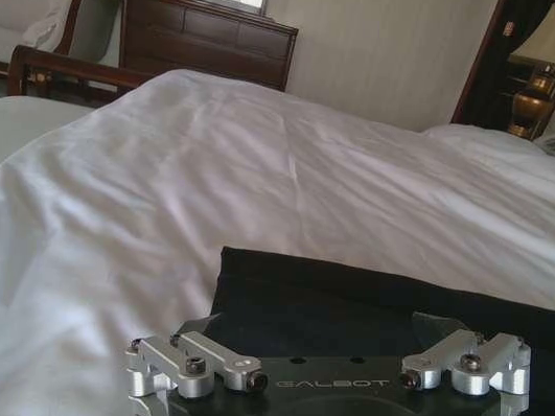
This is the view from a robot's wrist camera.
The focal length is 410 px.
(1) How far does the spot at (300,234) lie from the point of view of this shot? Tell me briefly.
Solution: That's 1.7 feet.
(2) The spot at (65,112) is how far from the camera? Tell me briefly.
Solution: The depth is 4.5 feet.
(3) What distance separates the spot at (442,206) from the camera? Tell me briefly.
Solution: That's 2.6 feet.
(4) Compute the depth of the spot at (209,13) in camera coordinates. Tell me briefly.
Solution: Around 9.2 feet.
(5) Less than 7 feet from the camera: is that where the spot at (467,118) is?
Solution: no
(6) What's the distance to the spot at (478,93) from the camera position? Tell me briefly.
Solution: Somewhere near 11.3 feet.
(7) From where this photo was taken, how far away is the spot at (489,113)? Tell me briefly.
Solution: The camera is 11.5 feet from the spot at (489,113).
